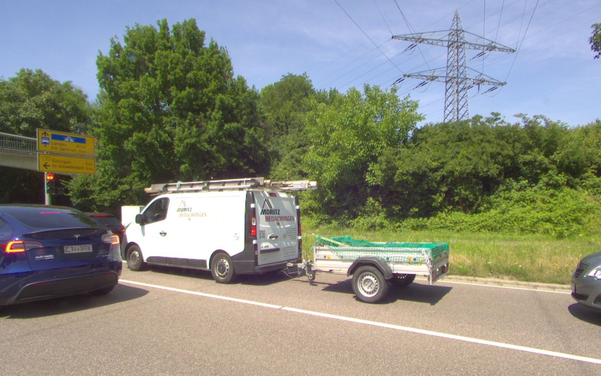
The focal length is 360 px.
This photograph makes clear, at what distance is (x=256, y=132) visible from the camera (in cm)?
2670

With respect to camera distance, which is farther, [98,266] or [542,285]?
[542,285]

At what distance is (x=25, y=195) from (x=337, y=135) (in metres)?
43.4

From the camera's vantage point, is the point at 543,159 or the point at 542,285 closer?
the point at 542,285

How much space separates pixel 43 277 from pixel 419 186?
1554 centimetres

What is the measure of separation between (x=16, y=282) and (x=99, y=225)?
51.9 inches

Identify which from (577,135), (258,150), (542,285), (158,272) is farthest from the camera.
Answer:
(258,150)

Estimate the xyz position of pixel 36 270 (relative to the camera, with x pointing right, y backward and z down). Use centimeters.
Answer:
(-366, -516, 111)

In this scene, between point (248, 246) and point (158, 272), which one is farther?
point (158, 272)

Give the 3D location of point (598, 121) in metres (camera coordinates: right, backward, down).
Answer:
(16.44, -19.71, -3.53)

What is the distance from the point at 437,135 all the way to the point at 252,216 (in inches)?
580

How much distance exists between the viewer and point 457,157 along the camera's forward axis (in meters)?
18.4

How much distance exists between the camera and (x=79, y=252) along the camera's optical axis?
5647 mm

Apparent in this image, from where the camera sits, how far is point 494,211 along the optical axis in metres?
16.7

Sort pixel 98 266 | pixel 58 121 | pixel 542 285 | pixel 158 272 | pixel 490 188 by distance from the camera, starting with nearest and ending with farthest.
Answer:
pixel 98 266 < pixel 542 285 < pixel 158 272 < pixel 490 188 < pixel 58 121

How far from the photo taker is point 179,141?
75.1 feet

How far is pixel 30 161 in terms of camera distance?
30779 mm

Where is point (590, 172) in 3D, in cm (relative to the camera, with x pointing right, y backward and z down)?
(1370, -1679, -70)

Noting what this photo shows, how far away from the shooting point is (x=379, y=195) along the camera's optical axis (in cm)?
1943

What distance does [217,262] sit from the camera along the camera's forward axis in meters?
7.76

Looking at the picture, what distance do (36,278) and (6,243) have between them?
0.63m

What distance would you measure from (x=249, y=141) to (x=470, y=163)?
560 inches

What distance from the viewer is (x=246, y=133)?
81.9 feet
